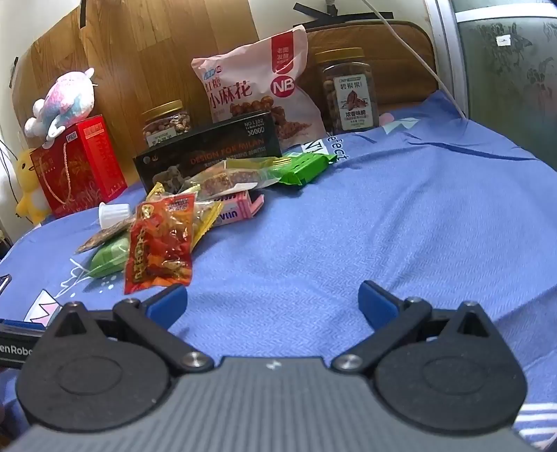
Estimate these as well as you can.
Operator: Give me the direct distance from point (229,67) to the red packet at (161,243). Report lengths in m. Tell me briefly.
Robot: About 0.378 m apart.
Operator: Give me the direct distance from point (325,221) to point (131,132). Report lengths in m. Tell me briefly.
Robot: About 0.545 m apart.
Operator: Give me the direct distance from point (141,133) to point (295,214). Report lengths in m. Tell me briefly.
Robot: About 0.495 m apart.
Operator: Give me the direct distance from point (438,31) to point (149,52). Report lengths in m. Tell me briefly.
Robot: About 0.662 m apart.
Operator: Of point (141,133) and the red packet at (161,243), which lies nearer to the camera? Tell me briefly.
Robot: The red packet at (161,243) is the nearer one.
Operator: Can you see whether point (325,221) or point (149,52) is farther from the camera? Tell me briefly.
Robot: Looks like point (149,52).
